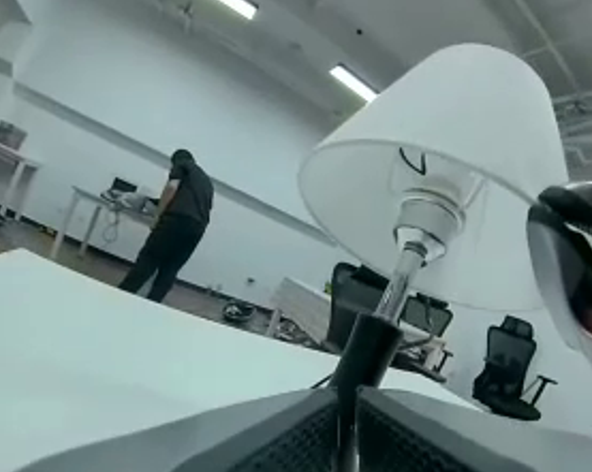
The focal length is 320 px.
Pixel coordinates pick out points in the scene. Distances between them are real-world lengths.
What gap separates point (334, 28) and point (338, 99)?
1153 mm

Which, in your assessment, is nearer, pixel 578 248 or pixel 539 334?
pixel 578 248

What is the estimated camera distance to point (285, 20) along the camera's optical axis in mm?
3174

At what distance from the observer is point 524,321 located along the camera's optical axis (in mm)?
2610

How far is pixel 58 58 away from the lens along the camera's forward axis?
3.304 metres

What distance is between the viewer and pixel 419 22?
270.5cm

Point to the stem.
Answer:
[370, 329]

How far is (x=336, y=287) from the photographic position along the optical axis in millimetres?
1678

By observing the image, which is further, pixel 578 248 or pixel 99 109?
pixel 99 109

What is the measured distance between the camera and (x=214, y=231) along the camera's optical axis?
4391 millimetres

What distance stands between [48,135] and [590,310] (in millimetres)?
4788

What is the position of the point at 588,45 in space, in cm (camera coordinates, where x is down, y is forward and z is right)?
(-167.8, 186.6, 249.0)

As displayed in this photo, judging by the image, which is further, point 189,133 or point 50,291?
point 189,133

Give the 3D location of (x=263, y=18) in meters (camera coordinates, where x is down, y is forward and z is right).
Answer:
(-2.502, 3.316, -0.428)

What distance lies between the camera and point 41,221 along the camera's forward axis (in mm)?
3555

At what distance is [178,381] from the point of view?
0.326 m

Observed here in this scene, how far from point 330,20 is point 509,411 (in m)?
4.172

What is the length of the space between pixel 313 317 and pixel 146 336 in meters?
1.873
